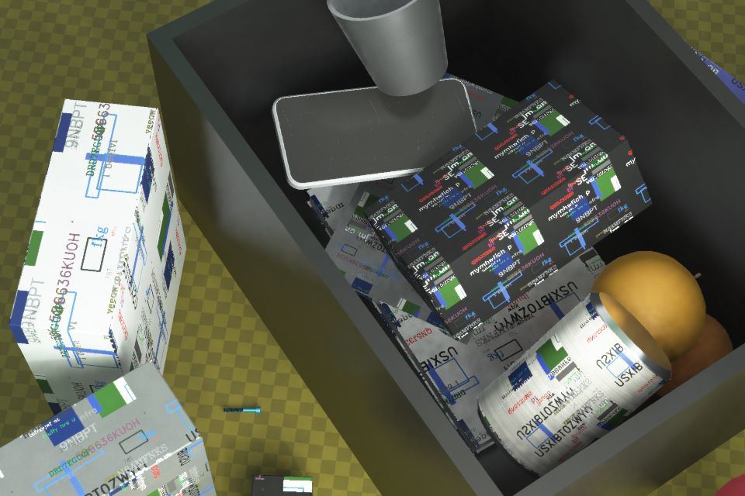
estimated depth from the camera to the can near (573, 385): 837 mm
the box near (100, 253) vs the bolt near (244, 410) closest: the box
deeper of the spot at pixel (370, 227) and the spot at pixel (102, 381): the spot at pixel (370, 227)
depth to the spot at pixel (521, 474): 983 mm
